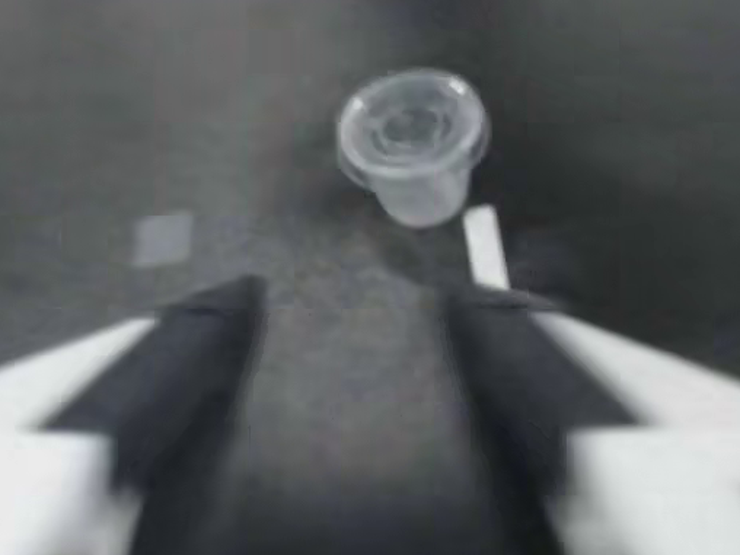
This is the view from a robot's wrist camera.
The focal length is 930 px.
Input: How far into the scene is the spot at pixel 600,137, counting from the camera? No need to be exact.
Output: 319 millimetres
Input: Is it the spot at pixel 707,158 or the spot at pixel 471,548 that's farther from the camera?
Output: the spot at pixel 707,158
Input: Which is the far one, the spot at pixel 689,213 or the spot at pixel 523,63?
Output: the spot at pixel 523,63
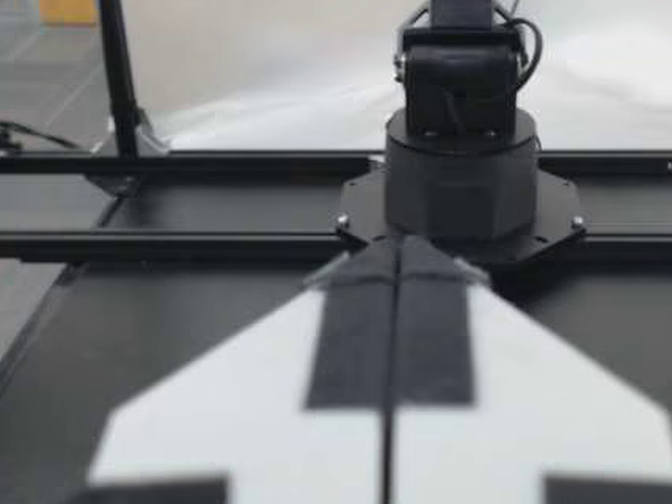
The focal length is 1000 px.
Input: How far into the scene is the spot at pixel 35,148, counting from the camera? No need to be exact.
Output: 1129 millimetres
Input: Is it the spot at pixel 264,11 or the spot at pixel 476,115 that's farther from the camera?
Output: the spot at pixel 264,11
